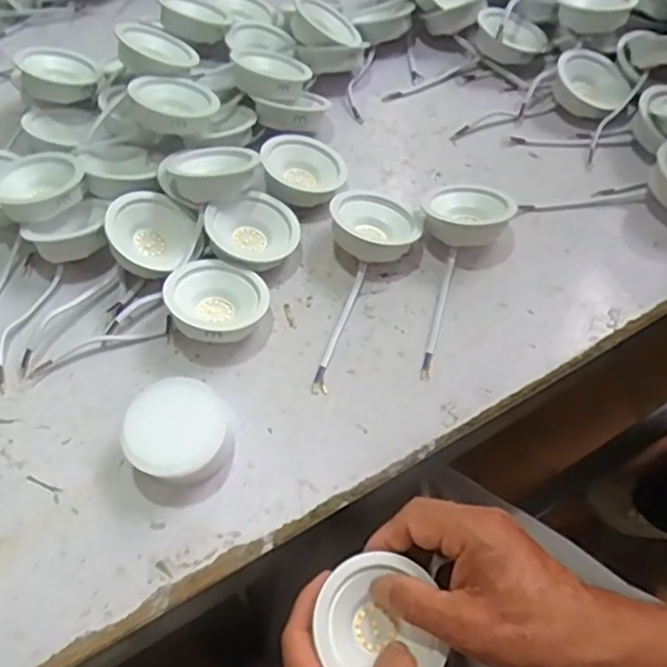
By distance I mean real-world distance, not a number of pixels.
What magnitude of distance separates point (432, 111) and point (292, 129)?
0.139 meters

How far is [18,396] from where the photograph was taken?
0.446 m

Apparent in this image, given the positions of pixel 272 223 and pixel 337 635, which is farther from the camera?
pixel 272 223

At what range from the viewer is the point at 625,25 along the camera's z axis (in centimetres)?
61.8

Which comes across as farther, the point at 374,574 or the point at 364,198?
the point at 364,198

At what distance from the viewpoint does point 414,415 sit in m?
0.430

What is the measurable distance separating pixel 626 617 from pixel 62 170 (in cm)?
48.8

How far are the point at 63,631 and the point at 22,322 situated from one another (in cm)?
22.0

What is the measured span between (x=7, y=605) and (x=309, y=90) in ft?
1.598

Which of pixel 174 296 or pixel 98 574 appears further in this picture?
pixel 174 296

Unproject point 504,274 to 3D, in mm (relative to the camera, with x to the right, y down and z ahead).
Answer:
(130, -45, 494)

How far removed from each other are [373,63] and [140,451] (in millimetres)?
456

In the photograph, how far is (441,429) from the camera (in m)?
0.423

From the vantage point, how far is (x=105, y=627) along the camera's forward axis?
362mm

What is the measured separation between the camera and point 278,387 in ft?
1.457

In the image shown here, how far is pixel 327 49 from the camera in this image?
1.921 feet

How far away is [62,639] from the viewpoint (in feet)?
1.179

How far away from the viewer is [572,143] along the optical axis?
574 mm

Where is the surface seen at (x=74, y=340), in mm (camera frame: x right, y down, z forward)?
(-184, 5, 462)

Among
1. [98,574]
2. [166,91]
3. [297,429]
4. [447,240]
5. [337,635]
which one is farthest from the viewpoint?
[166,91]

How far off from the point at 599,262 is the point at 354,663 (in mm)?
336

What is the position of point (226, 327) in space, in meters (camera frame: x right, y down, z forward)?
(-0.071, -0.004, 0.431)

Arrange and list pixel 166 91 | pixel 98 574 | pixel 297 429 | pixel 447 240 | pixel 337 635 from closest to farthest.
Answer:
pixel 337 635, pixel 98 574, pixel 297 429, pixel 447 240, pixel 166 91
